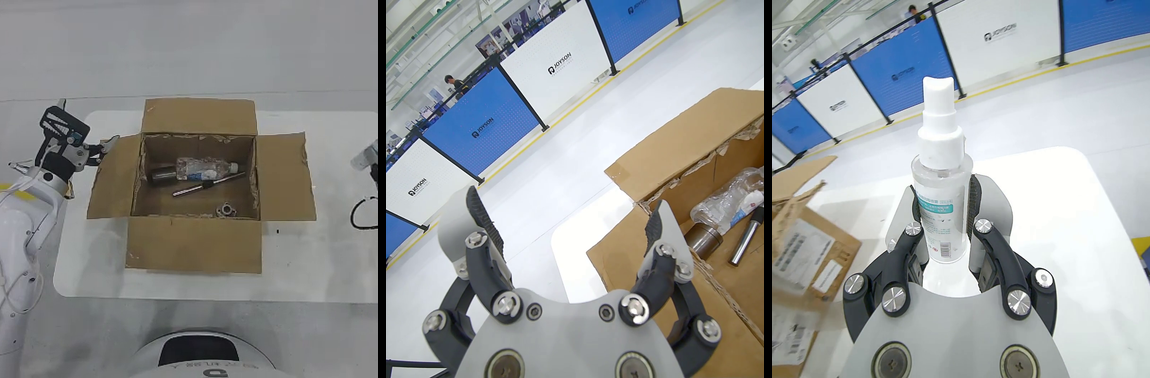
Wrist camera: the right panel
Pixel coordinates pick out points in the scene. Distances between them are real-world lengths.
**Please compute the straight-line distance between the point at x=813, y=91 and the point at x=828, y=179. Tell me briefly.**
roughly 175 cm

**Find the depth of the point at x=1074, y=96. Tell me briefly.**
It's 161 cm away.

**I need to know which is nearer the camera, the point at x=813, y=91 or the point at x=1002, y=143. Tell me briefly.**
Looks like the point at x=1002, y=143.

**I'd like to know which is nearer the camera: the point at x=1058, y=141 or the point at x=828, y=179. Tell me briefly.**
The point at x=1058, y=141, it seems.

